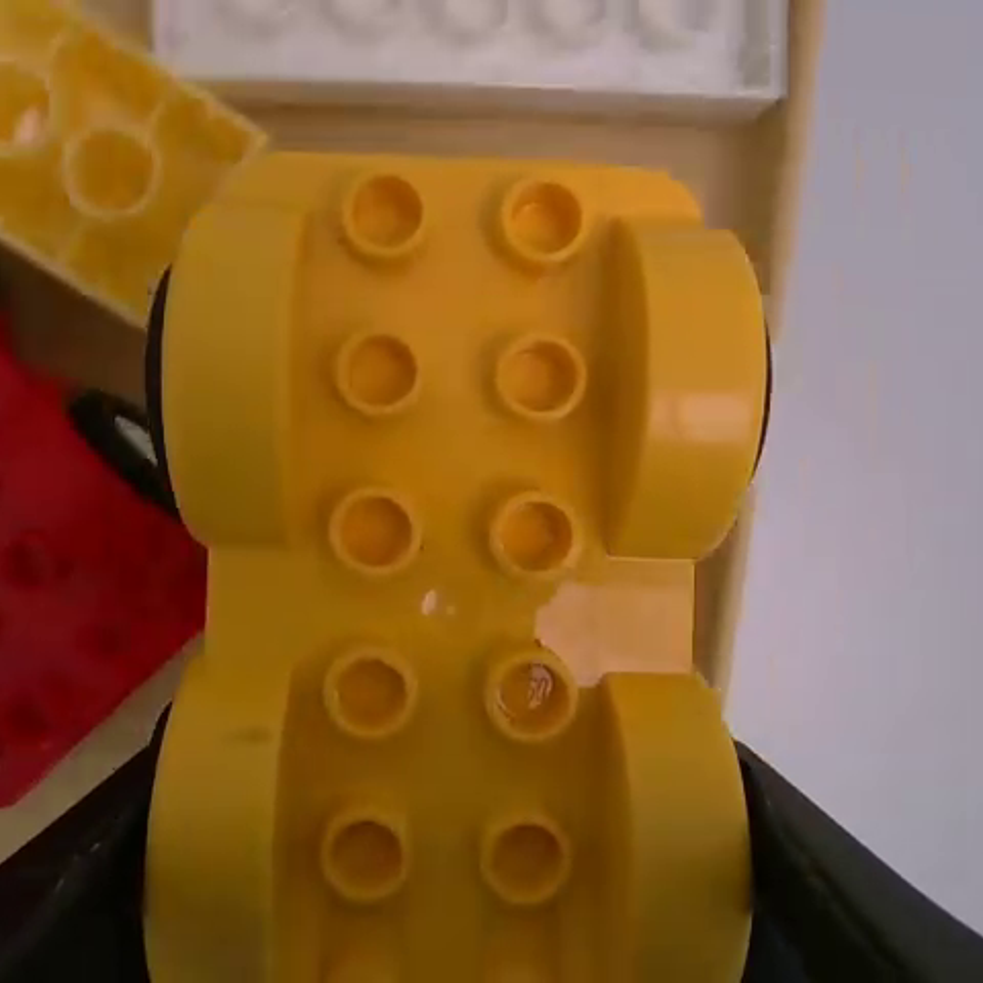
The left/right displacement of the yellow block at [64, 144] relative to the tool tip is 50 millimeters left.
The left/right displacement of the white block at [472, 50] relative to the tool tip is 7 millimeters right.
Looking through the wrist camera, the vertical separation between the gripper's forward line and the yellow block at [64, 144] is 69 millimeters up.
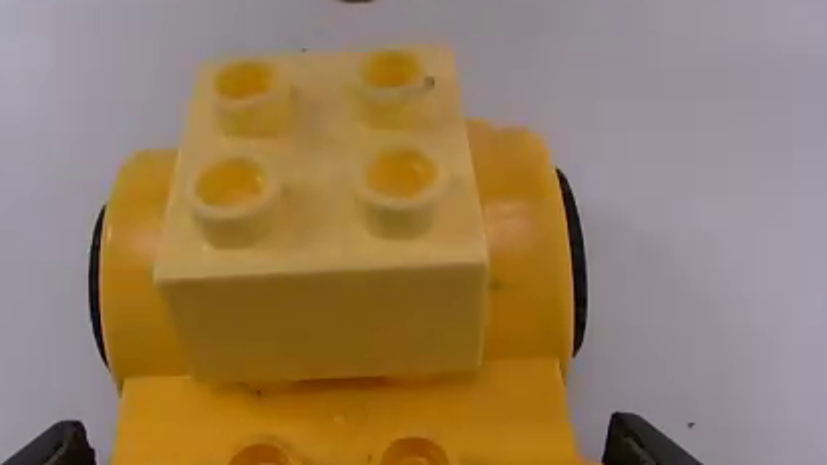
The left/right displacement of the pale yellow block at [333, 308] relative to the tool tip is 2 millimeters left.
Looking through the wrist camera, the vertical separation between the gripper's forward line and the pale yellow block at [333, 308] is 25 millimeters up.
